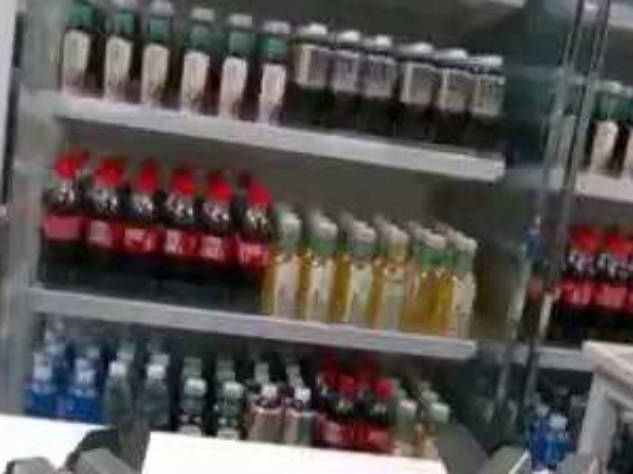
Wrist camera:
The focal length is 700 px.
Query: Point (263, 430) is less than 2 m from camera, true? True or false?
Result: True
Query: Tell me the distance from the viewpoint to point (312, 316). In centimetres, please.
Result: 137.1
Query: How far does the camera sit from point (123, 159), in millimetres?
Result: 1490
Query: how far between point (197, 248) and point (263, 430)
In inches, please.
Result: 15.0
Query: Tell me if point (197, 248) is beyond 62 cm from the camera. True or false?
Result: True
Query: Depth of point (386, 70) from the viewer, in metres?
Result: 1.379
